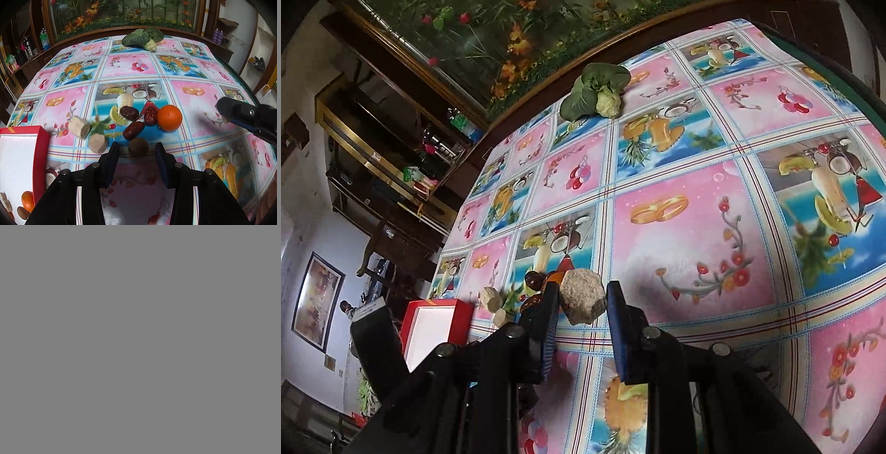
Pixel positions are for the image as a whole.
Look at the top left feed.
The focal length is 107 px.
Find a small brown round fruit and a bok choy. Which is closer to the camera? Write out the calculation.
Small brown round fruit: pixel (138, 147), depth ≈ 11.0 cm
Bok choy: pixel (143, 37), depth ≈ 26.9 cm
Comparison: 11.0 < 26.9
Closer to the camera: small brown round fruit
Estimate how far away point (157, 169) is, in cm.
11.1
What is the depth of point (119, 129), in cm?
14.2
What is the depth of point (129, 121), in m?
0.149
